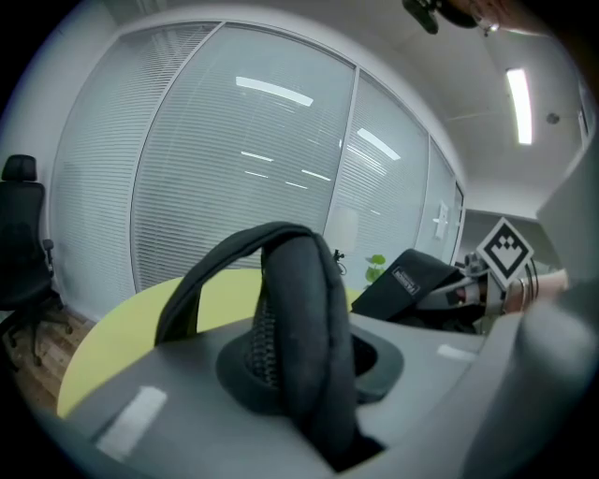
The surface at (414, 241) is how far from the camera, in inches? 48.5 inches.
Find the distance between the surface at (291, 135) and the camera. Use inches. 26.1 inches.
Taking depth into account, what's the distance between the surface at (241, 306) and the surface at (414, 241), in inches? 63.2 inches.
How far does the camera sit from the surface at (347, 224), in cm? 56.0 centimetres.
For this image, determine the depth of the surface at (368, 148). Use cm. 83.6 centimetres.
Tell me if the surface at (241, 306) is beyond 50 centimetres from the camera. Nope.
